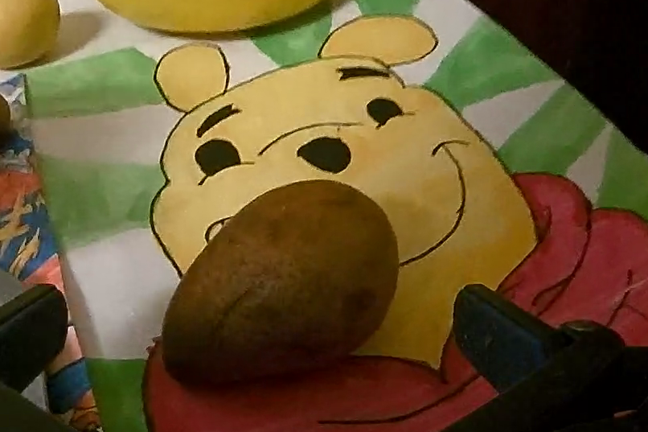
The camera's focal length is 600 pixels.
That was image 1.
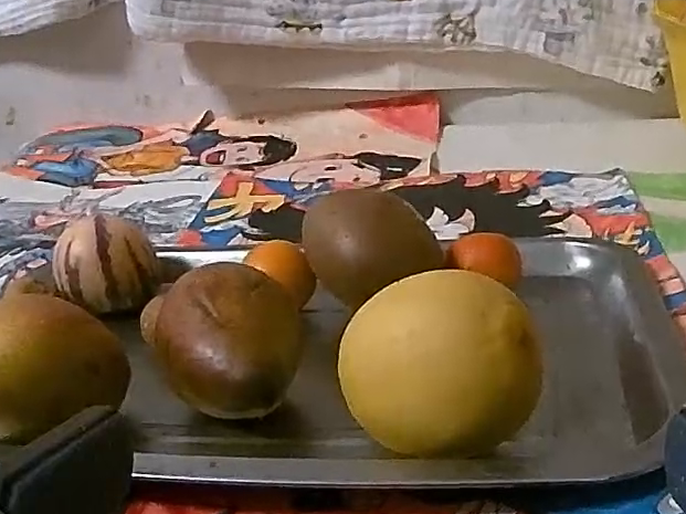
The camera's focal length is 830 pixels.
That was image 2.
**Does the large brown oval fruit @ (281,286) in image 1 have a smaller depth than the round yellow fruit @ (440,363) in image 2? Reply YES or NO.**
YES.

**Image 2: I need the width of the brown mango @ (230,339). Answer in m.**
0.051 meters.

